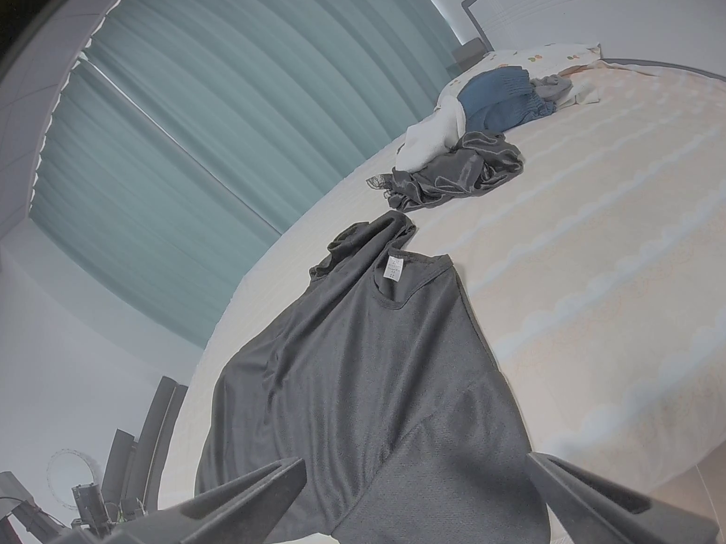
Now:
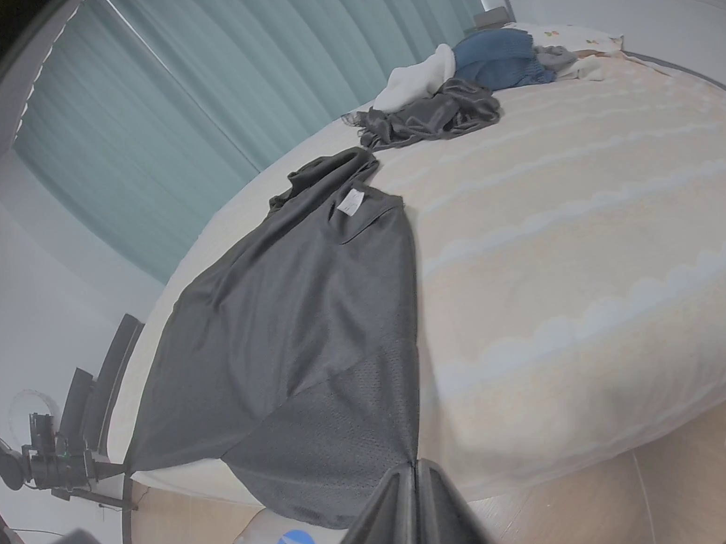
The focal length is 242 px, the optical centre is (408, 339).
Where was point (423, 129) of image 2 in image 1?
[454, 188]
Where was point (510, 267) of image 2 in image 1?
[588, 336]
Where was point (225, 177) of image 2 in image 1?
[246, 241]
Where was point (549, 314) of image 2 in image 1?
[630, 377]
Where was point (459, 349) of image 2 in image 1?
[562, 420]
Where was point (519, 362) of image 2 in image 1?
[614, 424]
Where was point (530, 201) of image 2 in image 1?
[587, 261]
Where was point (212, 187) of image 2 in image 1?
[235, 251]
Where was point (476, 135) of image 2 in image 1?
[506, 188]
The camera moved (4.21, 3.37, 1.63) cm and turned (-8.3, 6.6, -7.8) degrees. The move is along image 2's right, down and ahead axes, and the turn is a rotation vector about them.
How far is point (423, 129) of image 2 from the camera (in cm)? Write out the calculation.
Match in image 1: (454, 188)
Lens distortion: too large to triangulate
Depth ≈ 25.7 cm
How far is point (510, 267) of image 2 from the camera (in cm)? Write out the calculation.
Match in image 1: (588, 336)
Lens distortion: too large to triangulate
Depth ≈ 12.8 cm
